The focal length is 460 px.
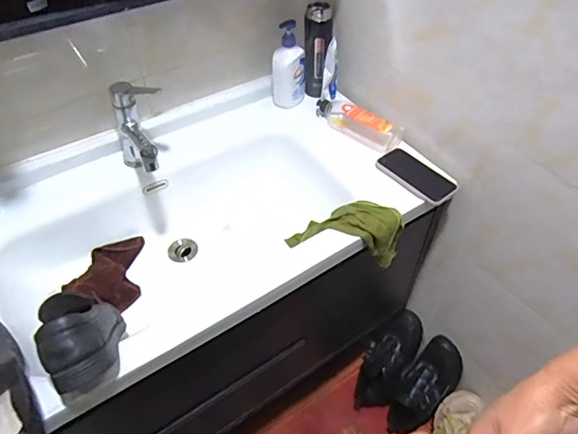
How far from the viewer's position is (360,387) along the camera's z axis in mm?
1370

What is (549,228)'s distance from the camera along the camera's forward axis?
80.1 centimetres

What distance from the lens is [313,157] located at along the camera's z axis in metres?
1.024

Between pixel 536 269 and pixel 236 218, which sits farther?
pixel 236 218

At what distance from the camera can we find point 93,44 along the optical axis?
0.961 metres

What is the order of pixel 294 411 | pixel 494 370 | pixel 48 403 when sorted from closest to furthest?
1. pixel 48 403
2. pixel 494 370
3. pixel 294 411

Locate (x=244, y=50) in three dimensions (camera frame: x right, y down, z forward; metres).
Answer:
(-0.110, -0.413, 1.125)

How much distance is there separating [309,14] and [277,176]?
1.215ft

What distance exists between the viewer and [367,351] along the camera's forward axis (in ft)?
4.638

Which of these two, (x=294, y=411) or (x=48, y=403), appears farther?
(x=294, y=411)

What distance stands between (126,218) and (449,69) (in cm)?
73.3

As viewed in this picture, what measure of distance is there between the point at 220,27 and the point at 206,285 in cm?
60.4

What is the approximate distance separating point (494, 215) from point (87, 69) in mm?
887

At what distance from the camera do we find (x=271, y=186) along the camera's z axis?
102.2cm

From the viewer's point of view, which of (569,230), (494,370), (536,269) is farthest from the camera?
(494,370)

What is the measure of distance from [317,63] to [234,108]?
22.5cm

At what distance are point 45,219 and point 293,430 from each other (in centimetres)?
90.7

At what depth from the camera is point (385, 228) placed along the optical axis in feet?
2.768

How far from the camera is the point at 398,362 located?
129.4 cm

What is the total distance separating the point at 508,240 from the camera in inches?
35.23

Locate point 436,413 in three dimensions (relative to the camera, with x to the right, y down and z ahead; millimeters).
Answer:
(401, 530, 1271)

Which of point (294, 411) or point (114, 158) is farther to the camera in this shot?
point (294, 411)

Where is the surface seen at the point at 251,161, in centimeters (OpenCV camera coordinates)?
(-8.2, -12.3, 101.3)
